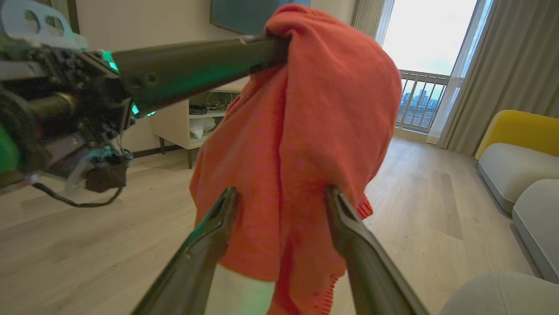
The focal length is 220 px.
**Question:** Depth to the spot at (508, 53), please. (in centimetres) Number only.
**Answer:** 252.0

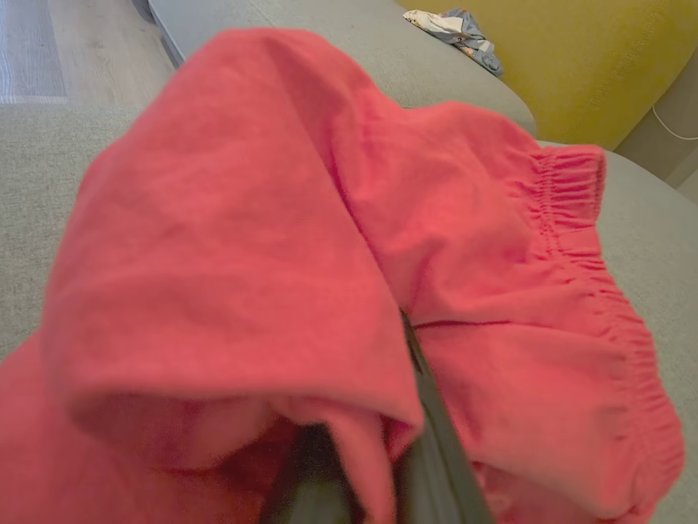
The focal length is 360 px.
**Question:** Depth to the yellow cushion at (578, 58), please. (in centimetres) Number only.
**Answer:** 73.1

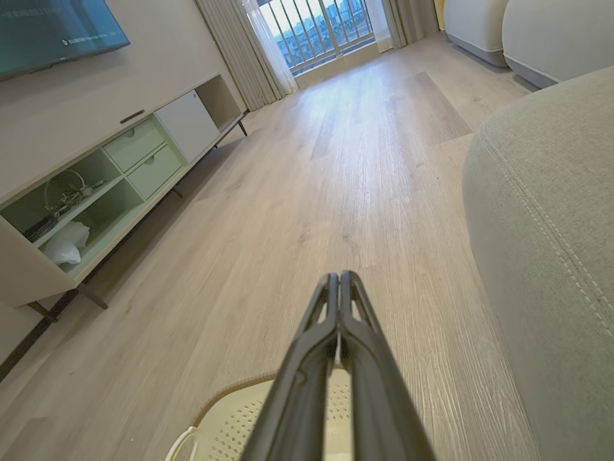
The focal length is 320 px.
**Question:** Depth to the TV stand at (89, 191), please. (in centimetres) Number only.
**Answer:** 147.5

